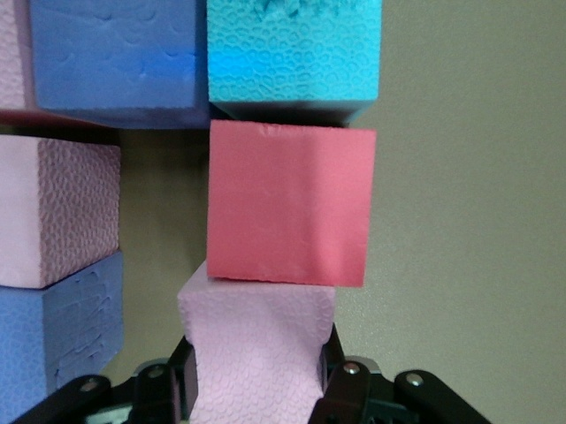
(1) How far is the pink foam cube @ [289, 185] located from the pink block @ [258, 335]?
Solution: 57 mm.
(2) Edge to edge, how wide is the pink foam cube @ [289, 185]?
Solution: 59 mm.
